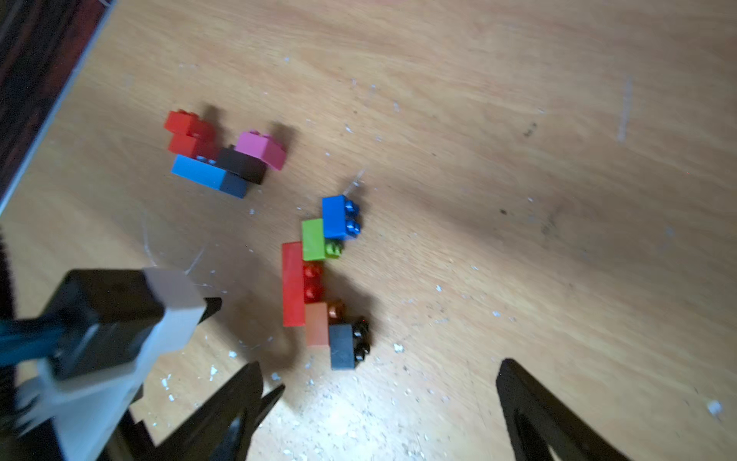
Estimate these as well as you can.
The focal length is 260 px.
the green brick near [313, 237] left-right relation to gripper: Left.
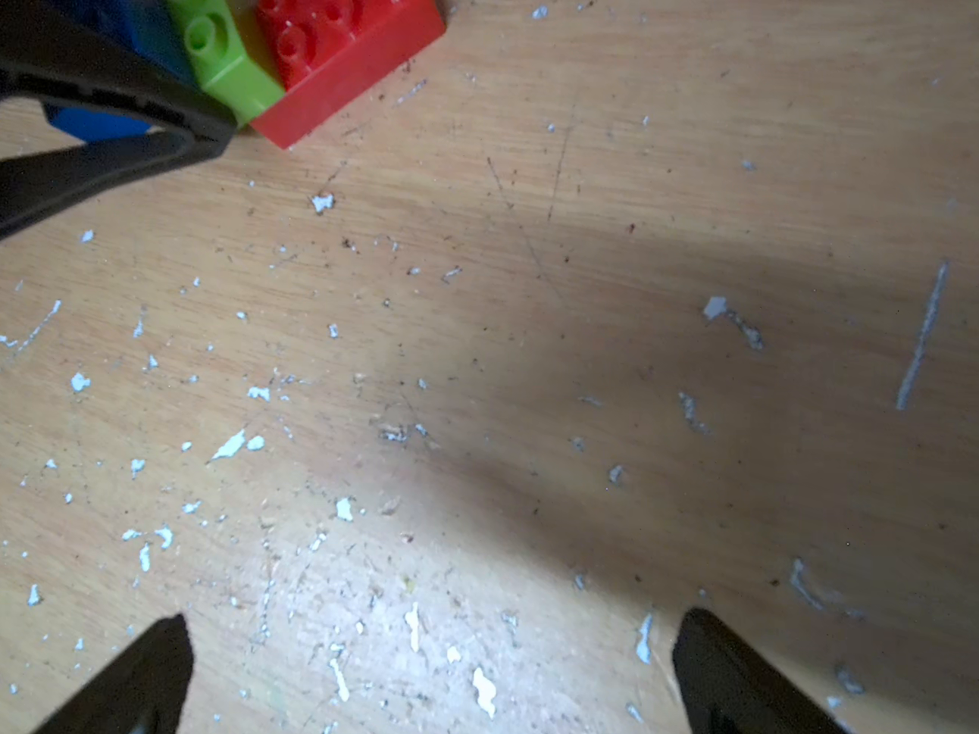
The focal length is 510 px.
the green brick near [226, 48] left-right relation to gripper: Left.
